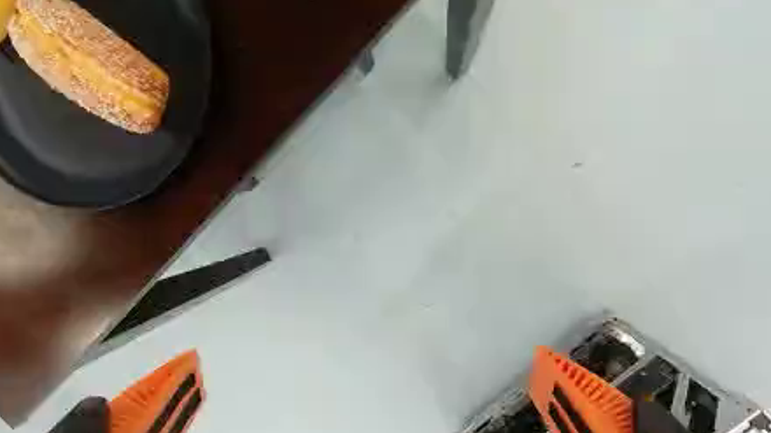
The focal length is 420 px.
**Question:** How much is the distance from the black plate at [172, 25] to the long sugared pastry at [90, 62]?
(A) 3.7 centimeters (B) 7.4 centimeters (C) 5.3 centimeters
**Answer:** B

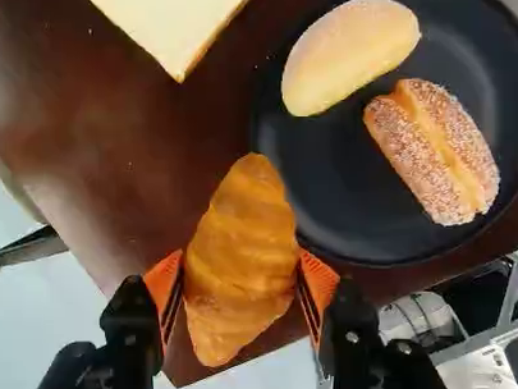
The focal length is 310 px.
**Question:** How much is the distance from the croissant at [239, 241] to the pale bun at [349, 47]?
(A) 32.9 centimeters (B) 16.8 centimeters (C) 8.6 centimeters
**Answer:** B

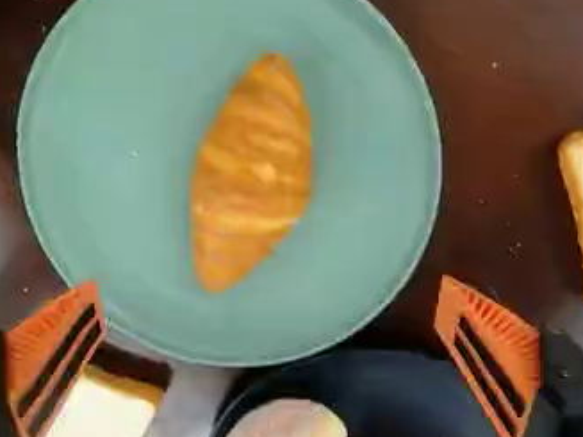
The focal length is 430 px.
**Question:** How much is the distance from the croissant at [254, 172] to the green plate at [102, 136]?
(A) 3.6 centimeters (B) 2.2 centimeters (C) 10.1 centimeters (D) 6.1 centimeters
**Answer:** C

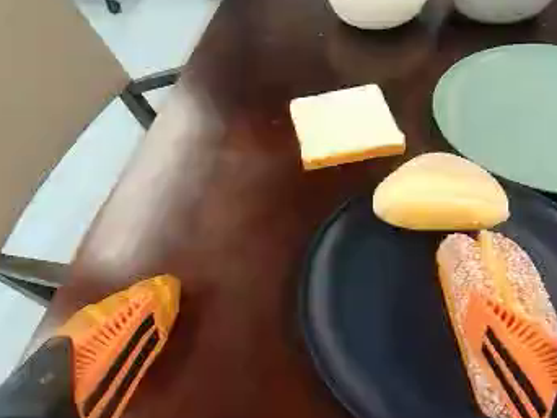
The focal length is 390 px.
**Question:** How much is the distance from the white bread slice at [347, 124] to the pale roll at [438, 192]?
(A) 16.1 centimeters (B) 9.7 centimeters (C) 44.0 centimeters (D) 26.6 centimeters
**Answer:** A

